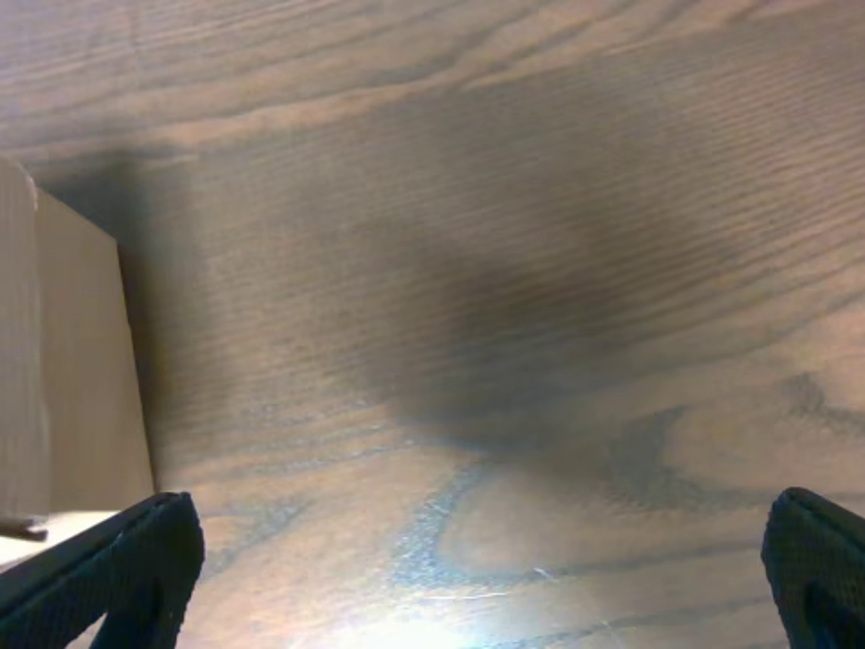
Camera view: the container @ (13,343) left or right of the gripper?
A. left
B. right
A

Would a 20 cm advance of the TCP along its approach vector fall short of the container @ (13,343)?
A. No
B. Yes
A

